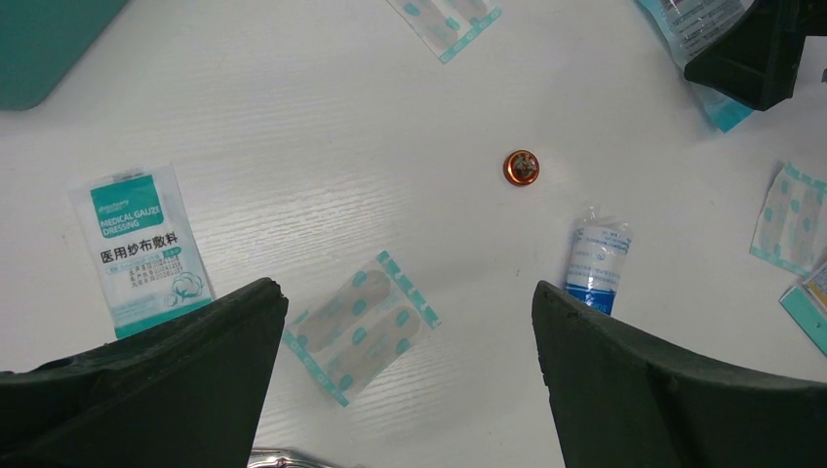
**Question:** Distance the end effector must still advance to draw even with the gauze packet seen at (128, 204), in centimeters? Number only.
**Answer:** 9.6

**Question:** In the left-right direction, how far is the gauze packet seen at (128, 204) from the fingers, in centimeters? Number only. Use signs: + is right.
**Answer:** -17.6

